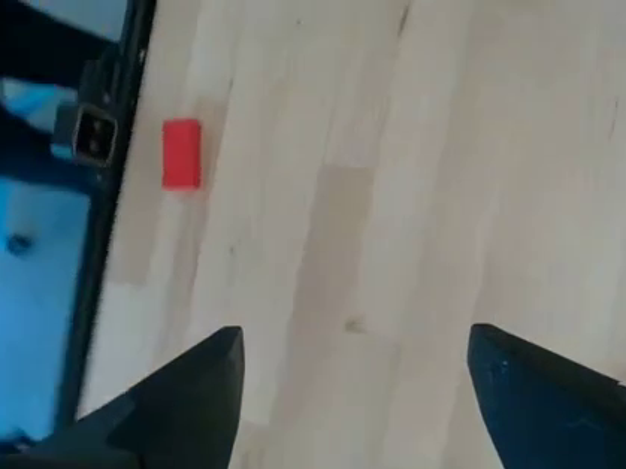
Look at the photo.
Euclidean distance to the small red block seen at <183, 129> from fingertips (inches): 15
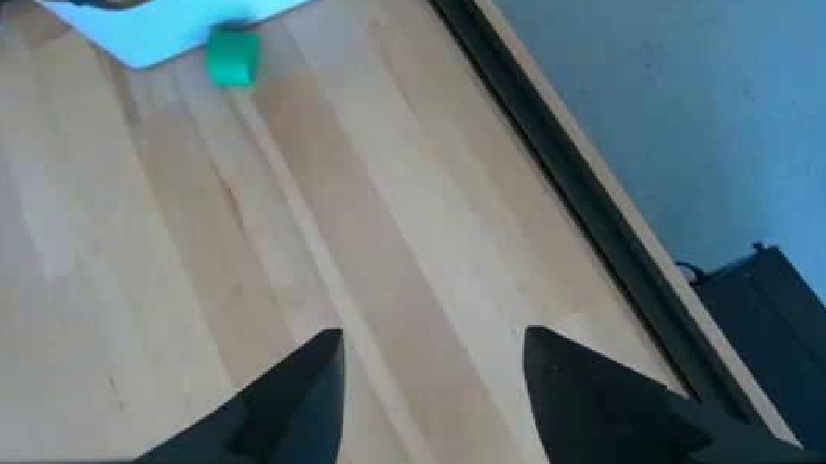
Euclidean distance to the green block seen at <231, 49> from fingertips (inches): 13
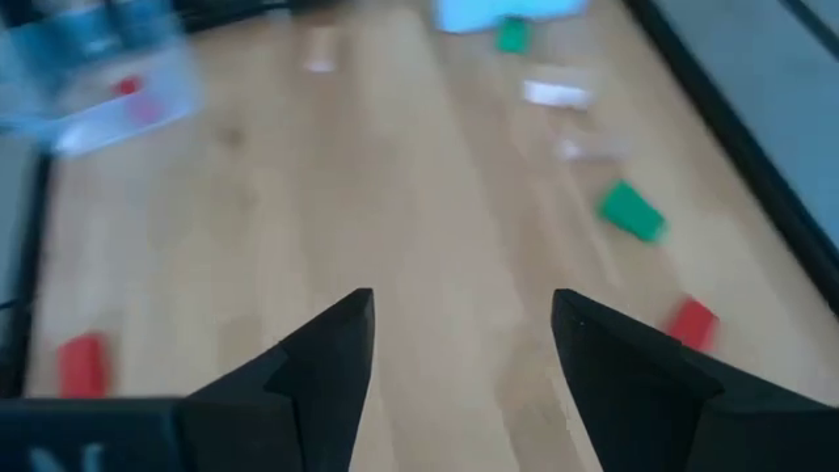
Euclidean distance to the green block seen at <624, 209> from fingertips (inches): 13
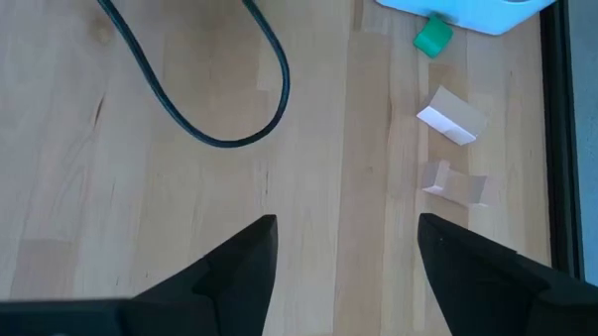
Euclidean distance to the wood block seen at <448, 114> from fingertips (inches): 10
